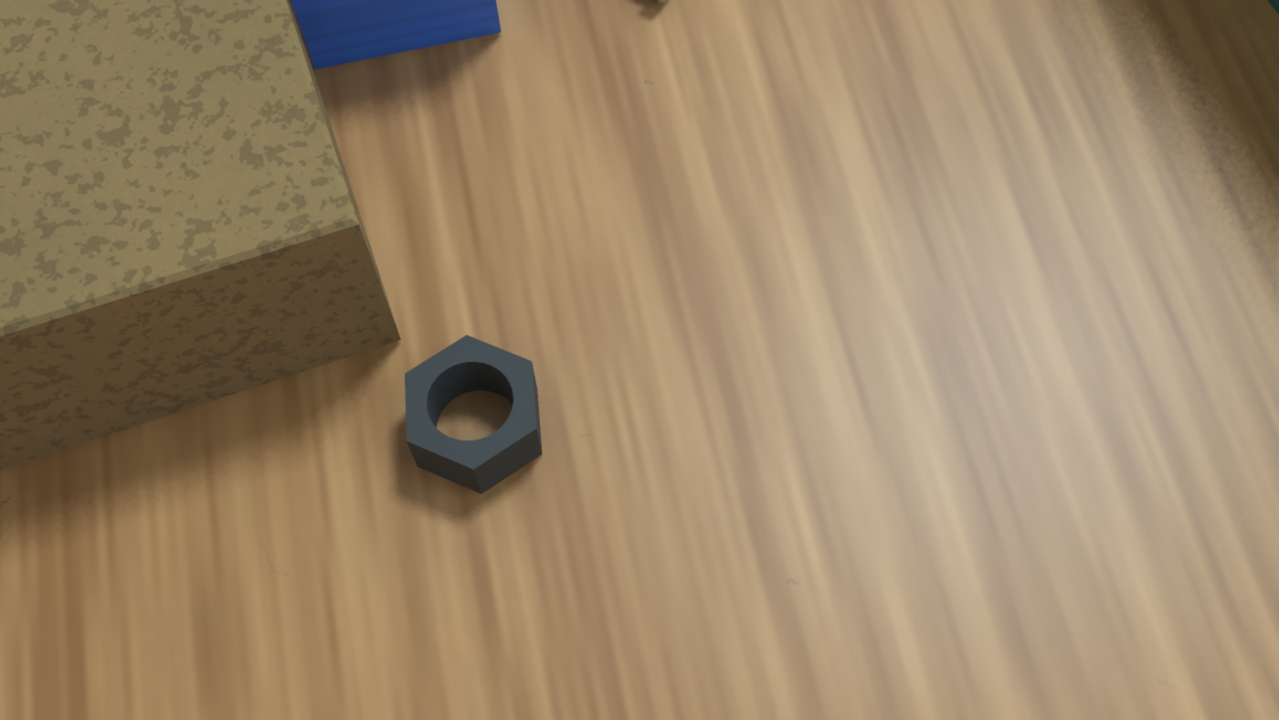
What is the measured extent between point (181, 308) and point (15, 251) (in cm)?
2.3

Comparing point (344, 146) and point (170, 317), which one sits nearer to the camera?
point (170, 317)

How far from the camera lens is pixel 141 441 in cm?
22.7

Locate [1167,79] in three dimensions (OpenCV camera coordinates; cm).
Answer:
(9.1, -4.9, 25.4)

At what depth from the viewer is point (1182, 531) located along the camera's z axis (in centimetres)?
21.7

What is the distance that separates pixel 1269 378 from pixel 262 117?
0.518ft

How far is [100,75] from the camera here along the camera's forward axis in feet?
0.701

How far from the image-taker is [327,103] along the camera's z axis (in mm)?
255

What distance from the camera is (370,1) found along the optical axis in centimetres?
24.6

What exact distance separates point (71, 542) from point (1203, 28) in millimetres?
208

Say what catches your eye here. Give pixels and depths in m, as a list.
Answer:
- nut (456, 380): 0.225 m

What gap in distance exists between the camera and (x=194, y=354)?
0.708ft

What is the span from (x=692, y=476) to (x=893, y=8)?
3.82 inches

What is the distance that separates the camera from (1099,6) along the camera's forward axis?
26.1 cm

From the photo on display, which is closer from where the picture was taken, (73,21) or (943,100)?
(73,21)

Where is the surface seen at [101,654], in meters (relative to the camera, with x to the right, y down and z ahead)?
(-0.078, 0.043, 0.212)

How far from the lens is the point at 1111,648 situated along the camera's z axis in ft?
0.688

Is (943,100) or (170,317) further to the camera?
(943,100)
